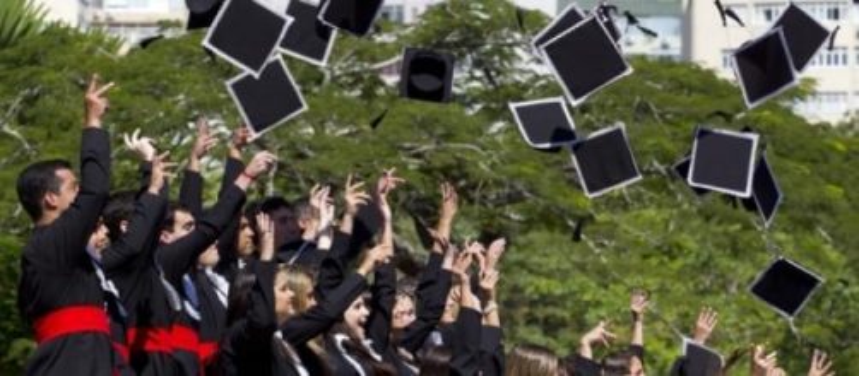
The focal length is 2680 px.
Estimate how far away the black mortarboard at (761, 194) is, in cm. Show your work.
Edge pixels: (763, 152), (767, 226)
Physical span ≈ 37.7 cm
Span in the image = √((767 - 763)² + (226 - 152)²) = 74 px
Distance = focal length · physical span / span in the image = 2680 · 37.7 / 74 = 1365.4 cm
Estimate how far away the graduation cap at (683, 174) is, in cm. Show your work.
Edge pixels: (679, 160), (699, 196)
Physical span ≈ 20.9 cm
Span in the image = √((699 - 679)² + (196 - 160)²) = 41 px
Distance = focal length · physical span / span in the image = 2680 · 20.9 / 41 = 1366.1 cm
